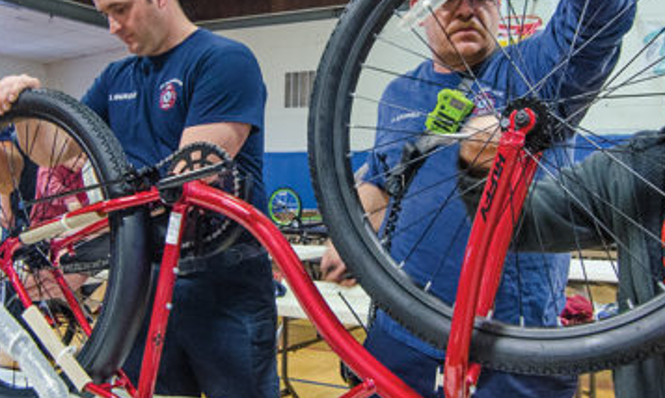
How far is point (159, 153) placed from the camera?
1611 millimetres

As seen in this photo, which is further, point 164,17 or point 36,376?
point 164,17

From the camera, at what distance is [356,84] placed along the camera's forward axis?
1035 millimetres

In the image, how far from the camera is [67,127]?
1246 mm

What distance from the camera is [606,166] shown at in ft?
3.89

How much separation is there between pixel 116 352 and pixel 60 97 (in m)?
0.47

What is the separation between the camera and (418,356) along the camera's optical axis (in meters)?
1.45

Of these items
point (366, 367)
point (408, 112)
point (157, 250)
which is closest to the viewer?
point (366, 367)

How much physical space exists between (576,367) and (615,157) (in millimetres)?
420

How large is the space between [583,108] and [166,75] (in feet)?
3.16

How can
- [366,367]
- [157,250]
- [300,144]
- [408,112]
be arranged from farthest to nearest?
1. [300,144]
2. [408,112]
3. [157,250]
4. [366,367]

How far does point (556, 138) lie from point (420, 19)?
0.25 m

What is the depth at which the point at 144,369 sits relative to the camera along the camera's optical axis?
1122 mm

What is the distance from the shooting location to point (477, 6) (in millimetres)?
1459

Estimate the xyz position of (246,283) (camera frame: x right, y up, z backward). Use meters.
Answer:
(-0.19, -0.19, -1.56)

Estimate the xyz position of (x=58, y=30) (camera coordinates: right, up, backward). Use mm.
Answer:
(-3920, 2414, -9849)

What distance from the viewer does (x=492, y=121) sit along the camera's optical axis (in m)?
1.03

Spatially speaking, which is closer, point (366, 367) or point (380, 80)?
point (366, 367)

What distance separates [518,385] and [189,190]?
30.0 inches

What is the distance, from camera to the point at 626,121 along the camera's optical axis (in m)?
7.16

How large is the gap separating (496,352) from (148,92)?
1.09 metres

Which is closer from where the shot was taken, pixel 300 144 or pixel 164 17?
pixel 164 17

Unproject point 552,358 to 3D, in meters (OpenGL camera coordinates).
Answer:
(0.26, -0.19, -0.85)
